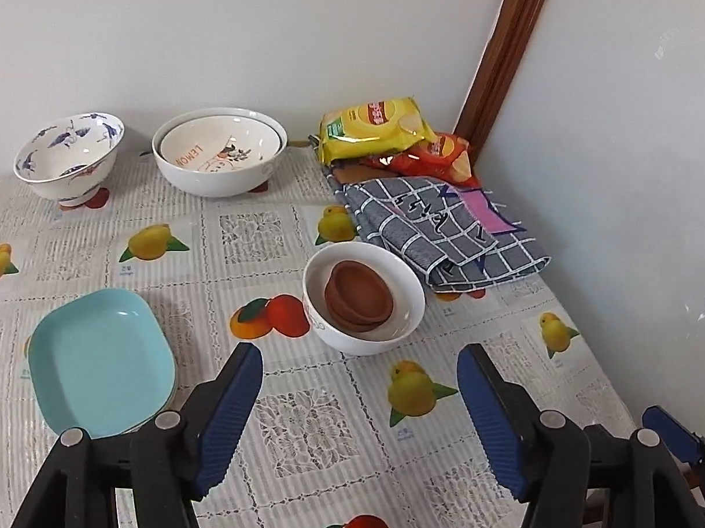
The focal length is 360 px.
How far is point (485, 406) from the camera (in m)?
0.09
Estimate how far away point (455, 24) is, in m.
0.56
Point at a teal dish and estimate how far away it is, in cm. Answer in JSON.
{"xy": [100, 357], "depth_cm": 26.2}
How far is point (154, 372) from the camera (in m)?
0.27
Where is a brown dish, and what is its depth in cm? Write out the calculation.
Position in the image: (358, 298)
Opposite edges: (333, 267), (379, 325)
Size in pixels = √((379 − 333)² + (325 − 267)²) = 74 px
Physical size ≈ 7.1 cm
Depth = focal length × physical size / size in pixels = 360 × 7.1 / 74 = 34.5 cm
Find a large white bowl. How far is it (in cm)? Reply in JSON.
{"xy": [229, 183], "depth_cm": 41.7}
